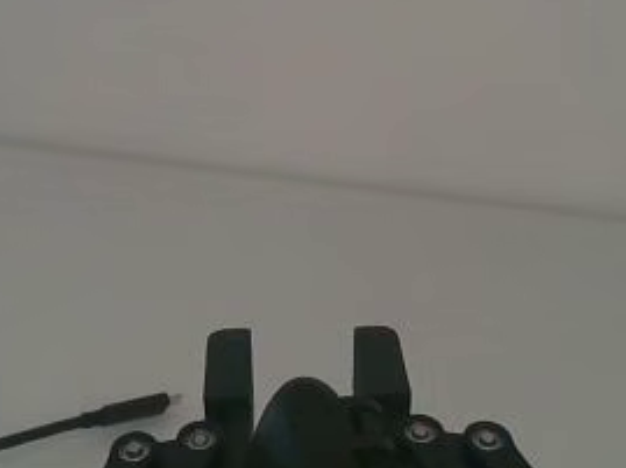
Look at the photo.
Where along the depth axis is pixel x=585, y=252, counting from the camera? Answer in millimeters.
491
Where along the depth axis is pixel x=424, y=213, counting from the camera? Answer in millimeters.
531
Where along the depth axis is pixel x=601, y=52, counting from the camera? Answer in millimeters.
544
Where along the depth axis is pixel x=80, y=208, counting from the camera? Answer in millimeters.
536
Where along the depth axis is pixel x=622, y=376, counting from the camera? Answer in millimeters.
408
Where along the depth axis is pixel x=538, y=378, counting from the camera? Answer in millimeters.
404
If I drew a straight line from pixel x=538, y=378 to pixel x=205, y=122, how long would it be? Answer in millimeters.
311
